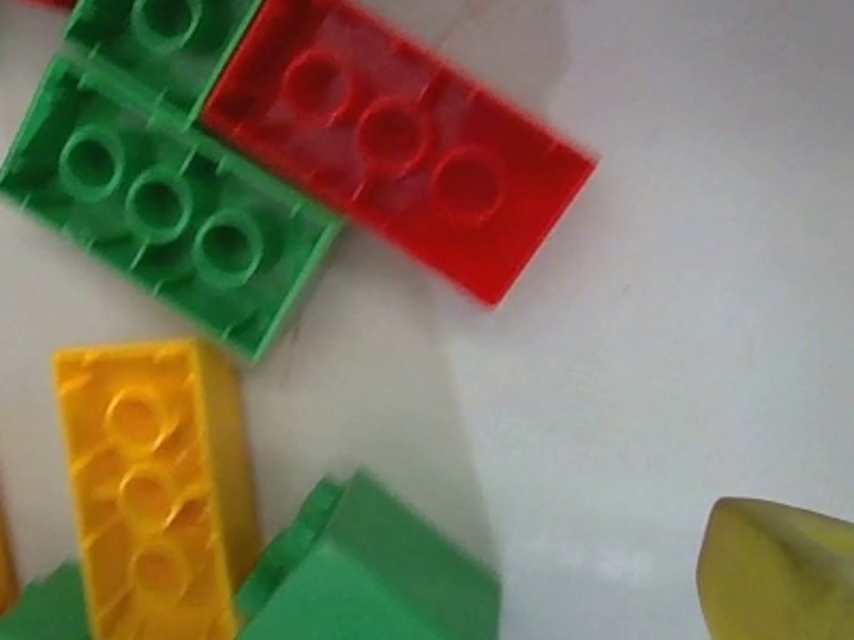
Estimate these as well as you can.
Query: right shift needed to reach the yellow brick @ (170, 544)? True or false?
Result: false
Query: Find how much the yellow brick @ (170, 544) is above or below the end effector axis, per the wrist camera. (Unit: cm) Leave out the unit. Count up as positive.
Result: -6.0
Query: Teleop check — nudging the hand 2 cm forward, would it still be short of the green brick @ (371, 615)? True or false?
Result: true
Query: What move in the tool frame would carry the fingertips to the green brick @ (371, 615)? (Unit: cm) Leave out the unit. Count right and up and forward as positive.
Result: [+0.7, -5.4, +3.3]
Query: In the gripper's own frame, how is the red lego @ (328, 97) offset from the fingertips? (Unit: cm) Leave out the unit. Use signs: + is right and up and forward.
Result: [-0.1, +2.6, +7.8]
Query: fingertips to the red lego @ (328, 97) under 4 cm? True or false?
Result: false
